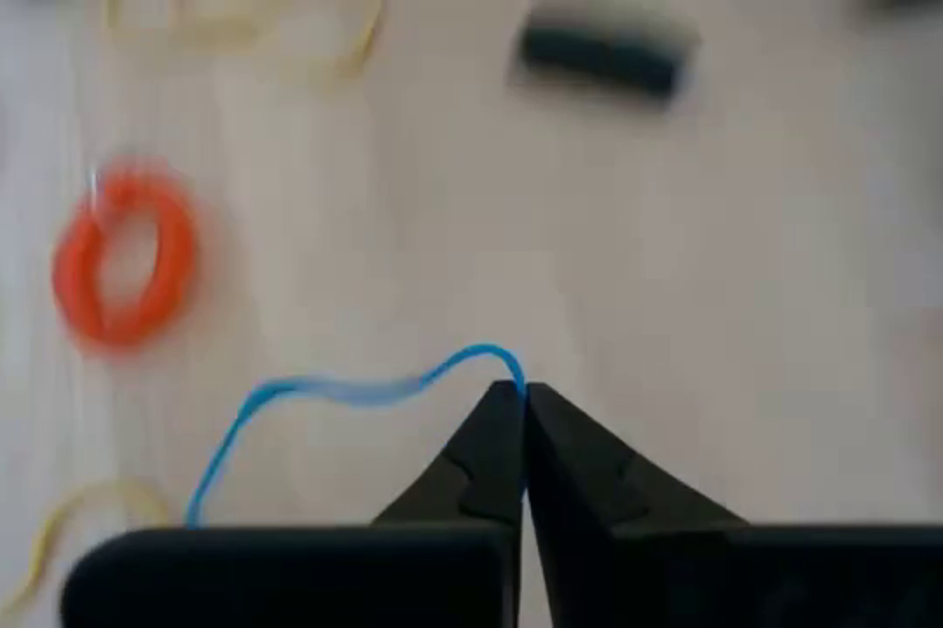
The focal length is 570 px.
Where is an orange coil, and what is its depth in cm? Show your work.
Position in the image: (135, 189)
Opposite edges: (97, 343), (154, 173)
Apparent size = √((154 - 97)² + (343 - 173)²) = 179 px
Physical size ≈ 5.9 cm
Distance from the camera = focal length · physical size / apparent size = 570 · 5.9 / 179 = 18.8 cm
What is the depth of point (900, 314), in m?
0.187
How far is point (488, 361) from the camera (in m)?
0.179
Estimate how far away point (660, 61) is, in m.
0.206
